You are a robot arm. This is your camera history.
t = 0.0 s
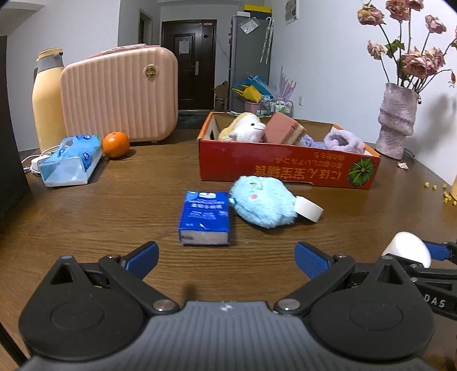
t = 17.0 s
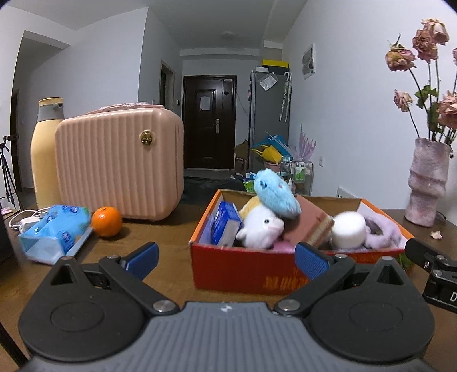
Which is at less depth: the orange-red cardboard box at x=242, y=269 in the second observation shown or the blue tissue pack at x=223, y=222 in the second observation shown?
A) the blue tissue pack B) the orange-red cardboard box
B

